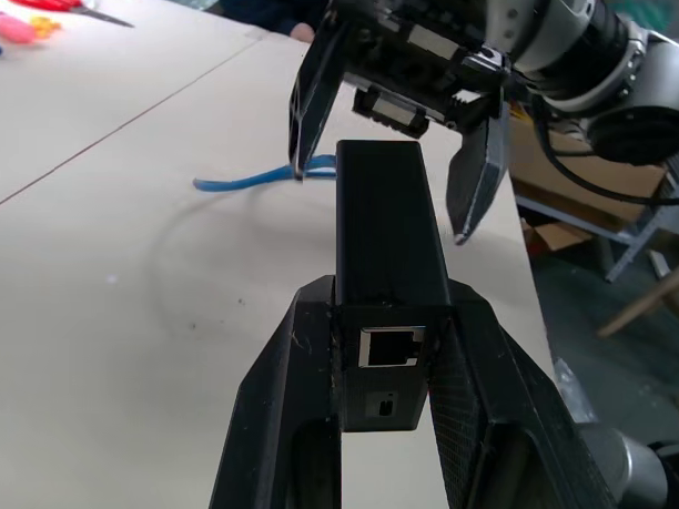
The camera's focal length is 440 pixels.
Find the depth of the point at (603,4). Tell me briefly. The depth of the point at (603,4) is 0.235m.
Does the point at (536,4) or the point at (406,408) sit farther from the camera? Use a full sentence. Comparing the point at (406,408) and the point at (536,4), the more distant object is the point at (536,4).
What depth does the camera see the small black box at pixel (384,252) at? Use a full sentence. Measured from the camera, the small black box at pixel (384,252) is 0.084m away.
Depth to the point at (255,266), please. Use a full sentence. The estimated depth of the point at (255,266) from the camera is 0.284m.
What depth does the camera see the point at (429,89) at? Use a full sentence. The camera sees the point at (429,89) at a depth of 0.210m.
Distance of the point at (636,114) from the lens? Use a full sentence. The distance from the camera to the point at (636,114) is 0.254m.
Estimate the camera's range to the point at (654,469). Use a full sentence. The point at (654,469) has a depth from the camera of 0.327m.
Estimate how far the small black box at pixel (384,252) lies from the point at (603,4) in the physical scene. Use a full sentence. The distance separating the point at (603,4) and the small black box at pixel (384,252) is roughly 0.244m.
